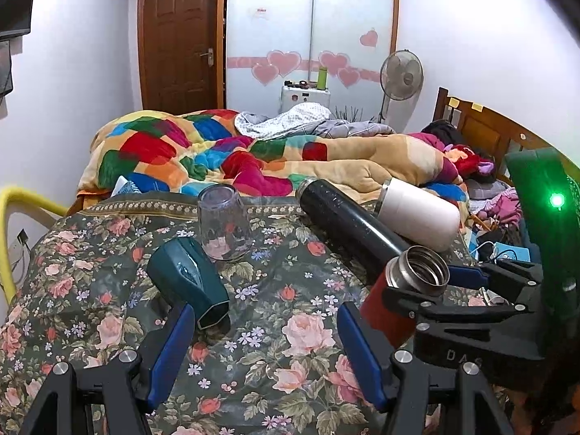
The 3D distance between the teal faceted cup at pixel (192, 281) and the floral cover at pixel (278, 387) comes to 13.2 cm.
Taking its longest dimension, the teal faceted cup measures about 10.2 cm.
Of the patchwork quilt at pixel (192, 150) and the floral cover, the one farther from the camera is the patchwork quilt.
